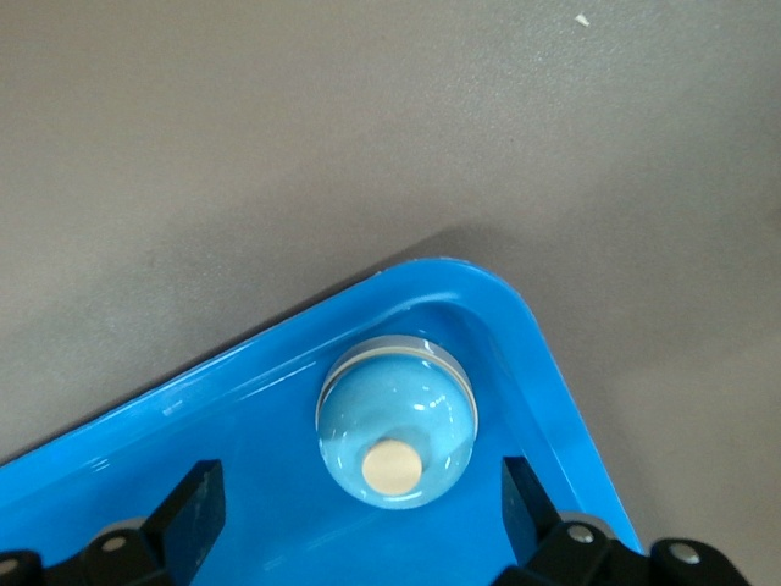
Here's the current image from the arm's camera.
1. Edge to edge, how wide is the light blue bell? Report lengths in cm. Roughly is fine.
6 cm
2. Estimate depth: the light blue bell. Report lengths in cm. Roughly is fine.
16 cm
